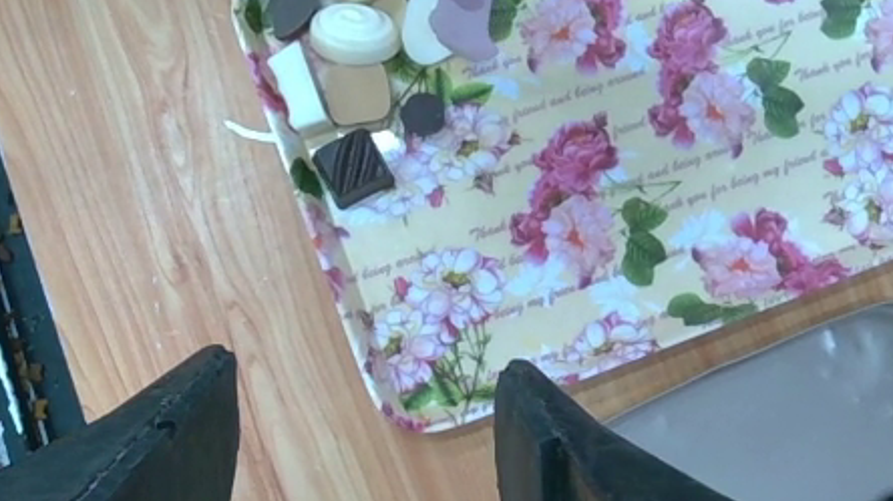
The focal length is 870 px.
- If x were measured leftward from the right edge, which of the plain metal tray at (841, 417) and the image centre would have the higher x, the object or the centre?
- the centre
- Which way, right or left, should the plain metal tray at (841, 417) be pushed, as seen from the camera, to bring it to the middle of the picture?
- left
